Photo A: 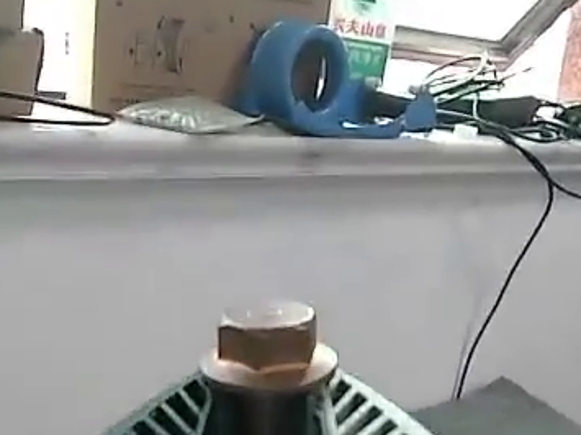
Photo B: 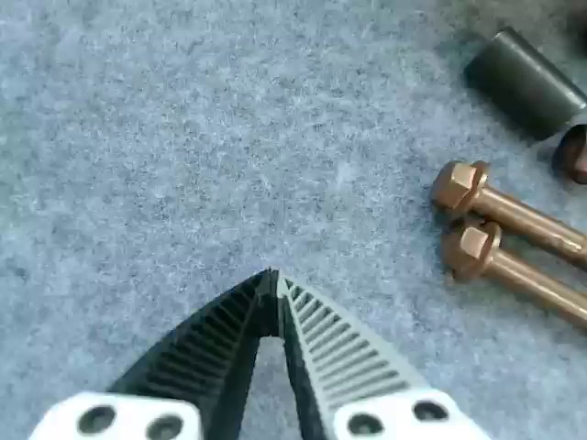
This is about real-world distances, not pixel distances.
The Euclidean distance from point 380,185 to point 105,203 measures 93 mm.
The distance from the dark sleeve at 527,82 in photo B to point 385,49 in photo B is 45 mm.
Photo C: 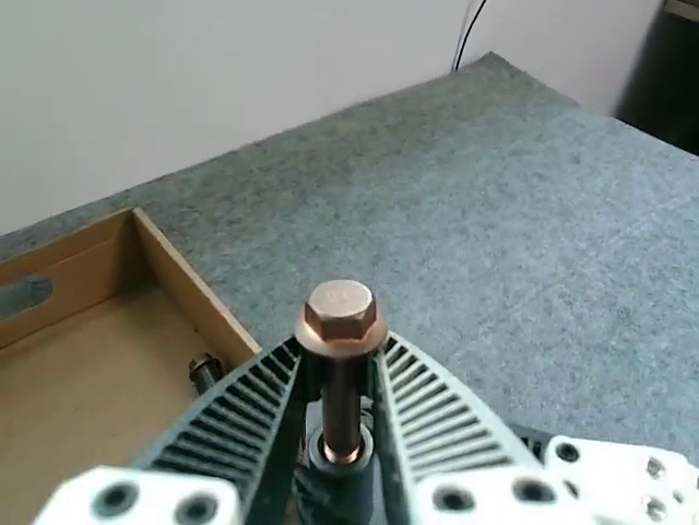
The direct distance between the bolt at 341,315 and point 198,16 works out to 373 mm.
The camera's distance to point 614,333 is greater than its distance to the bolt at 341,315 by 246 mm.
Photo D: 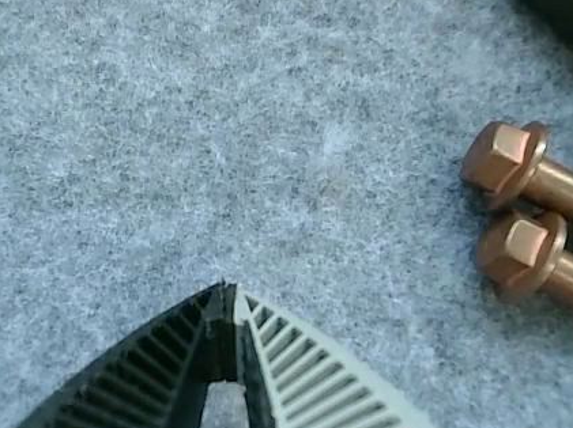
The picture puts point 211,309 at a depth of 120 mm.
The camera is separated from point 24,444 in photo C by 283 mm.
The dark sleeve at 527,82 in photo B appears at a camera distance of 124 mm.
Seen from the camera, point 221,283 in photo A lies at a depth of 533 mm.
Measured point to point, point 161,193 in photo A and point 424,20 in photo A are 967 mm apart.
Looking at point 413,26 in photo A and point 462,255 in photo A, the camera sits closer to point 462,255 in photo A.
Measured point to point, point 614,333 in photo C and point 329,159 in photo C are 296 mm apart.
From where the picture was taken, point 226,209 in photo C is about 434 mm away.
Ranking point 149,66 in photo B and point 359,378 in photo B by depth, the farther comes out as point 149,66 in photo B.
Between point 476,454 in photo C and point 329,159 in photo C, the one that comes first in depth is point 476,454 in photo C.
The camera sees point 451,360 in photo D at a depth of 135 mm.
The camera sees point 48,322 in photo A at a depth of 457 mm.
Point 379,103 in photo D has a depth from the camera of 139 mm.
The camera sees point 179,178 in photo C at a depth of 464 mm.
